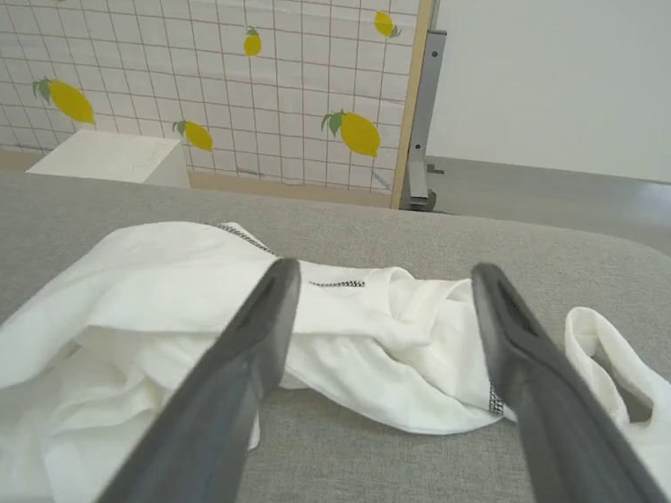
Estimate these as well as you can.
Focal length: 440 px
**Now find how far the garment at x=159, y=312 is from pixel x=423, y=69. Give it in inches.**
about 32.9 inches

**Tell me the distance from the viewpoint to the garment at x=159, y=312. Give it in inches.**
about 7.9 inches

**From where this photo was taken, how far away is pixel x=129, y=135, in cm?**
about 92.0 centimeters

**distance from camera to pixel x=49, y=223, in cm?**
about 36.1 centimeters

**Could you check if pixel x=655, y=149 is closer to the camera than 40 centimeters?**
no

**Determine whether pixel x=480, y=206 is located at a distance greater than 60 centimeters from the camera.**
yes

